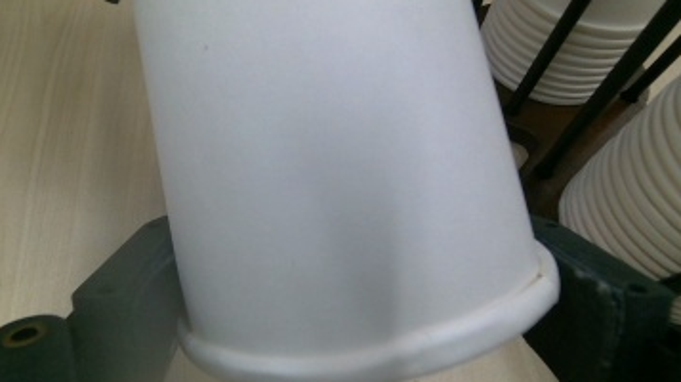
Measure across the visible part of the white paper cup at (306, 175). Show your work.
Real size ≈ 6.3 cm
Edge pixels: (165, 195), (511, 147)
Size in pixels = sqrt((511 - 165)^2 + (195 - 147)^2) = 349 px
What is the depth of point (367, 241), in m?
0.063
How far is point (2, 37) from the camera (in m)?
0.256
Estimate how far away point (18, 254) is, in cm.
18.3
